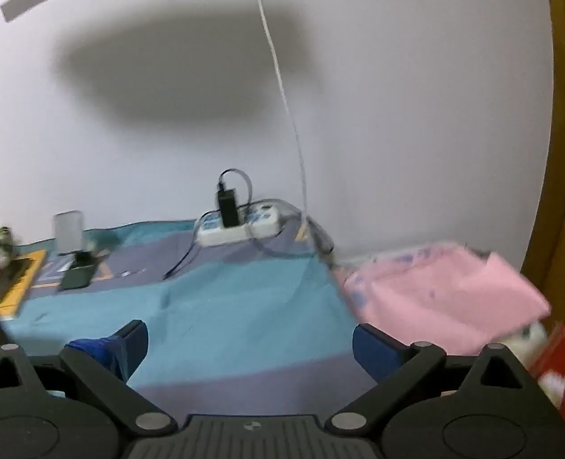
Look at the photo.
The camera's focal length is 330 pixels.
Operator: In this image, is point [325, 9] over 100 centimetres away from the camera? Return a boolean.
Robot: False
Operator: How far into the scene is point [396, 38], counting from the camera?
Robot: Roughly 61.9 centimetres
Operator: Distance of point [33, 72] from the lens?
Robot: Roughly 46.2 centimetres
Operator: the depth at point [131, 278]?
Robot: Roughly 50.7 centimetres
